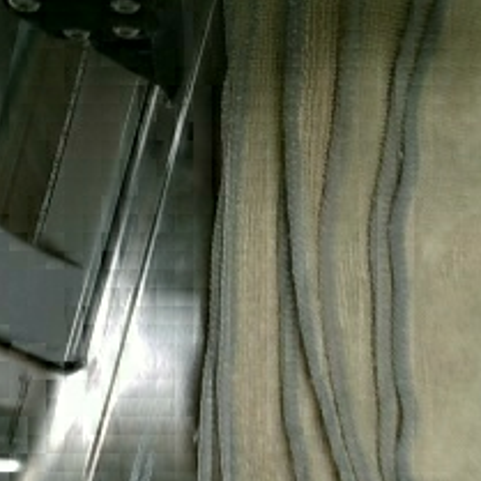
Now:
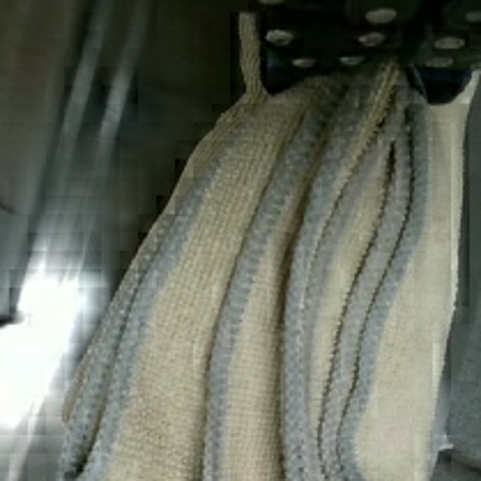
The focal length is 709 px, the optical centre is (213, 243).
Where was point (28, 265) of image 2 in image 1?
[97, 314]
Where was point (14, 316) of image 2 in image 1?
[85, 360]
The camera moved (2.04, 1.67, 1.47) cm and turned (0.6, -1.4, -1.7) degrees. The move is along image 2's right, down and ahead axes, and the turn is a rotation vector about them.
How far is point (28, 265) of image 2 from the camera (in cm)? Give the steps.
Same point in image 1: (97, 314)
Lens distortion: small
Without the rotation = (97, 314) rotated by (-0.6, 1.4, 1.7) degrees = (112, 318)
Disparity in x = 112 - 28 = 84 px
Pixels from centre = 112 - 213 = -101 px
Depth = (focal length * move right - pixels from centre * move ahead) / disparity = (709 * 2.04 - (-101) * 1.47) / 84 = (1446.36 - (-148.47)) / 84 = 1594.83 / 84 = 19.0 cm
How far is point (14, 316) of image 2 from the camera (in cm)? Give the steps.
Same point in image 1: (85, 360)
Lens distortion: small
Without the rotation = (85, 360) rotated by (-0.6, 1.4, 1.7) degrees = (99, 364)
Disparity in x = 99 - 14 = 85 px
Pixels from centre = 99 - 213 = -114 px
Depth = (focal length * move right - pixels from centre * move ahead) / disparity = (709 * 2.04 - (-114) * 1.47) / 85 = (1446.36 - (-167.58)) / 85 = 1613.94 / 85 = 19.0 cm
